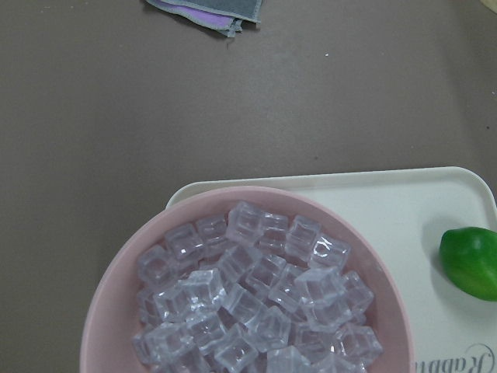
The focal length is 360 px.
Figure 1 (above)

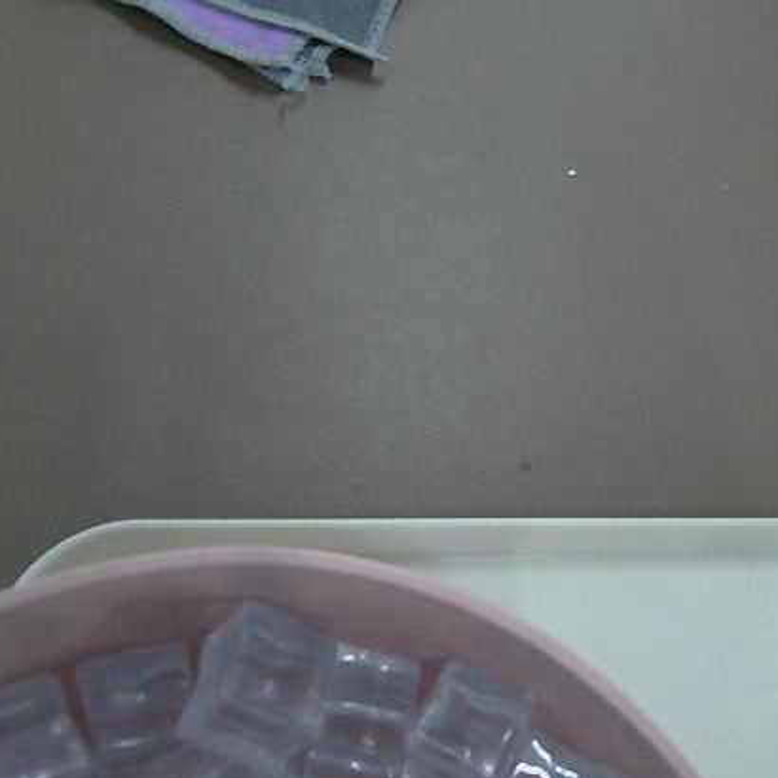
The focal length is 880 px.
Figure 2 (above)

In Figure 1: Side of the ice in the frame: right.
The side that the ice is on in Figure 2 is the left.
